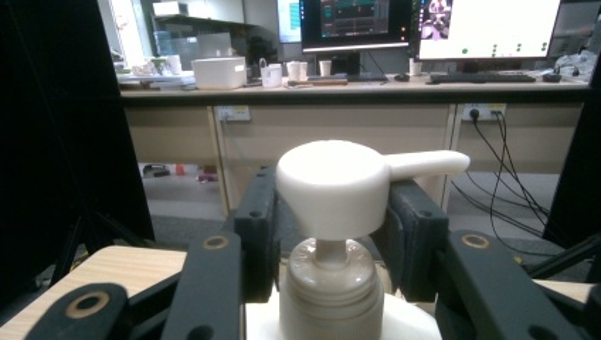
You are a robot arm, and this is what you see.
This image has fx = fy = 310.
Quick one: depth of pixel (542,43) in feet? Maybe 4.8 feet.
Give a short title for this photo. Gripper at a pump top
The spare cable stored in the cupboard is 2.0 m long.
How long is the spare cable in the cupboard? The spare cable in the cupboard is 2.0 m long.
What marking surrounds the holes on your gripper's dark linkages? Brass-coloured rings
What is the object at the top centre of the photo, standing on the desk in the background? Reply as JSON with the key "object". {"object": "computer monitor"}
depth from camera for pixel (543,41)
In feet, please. Depth: 4.8 feet.
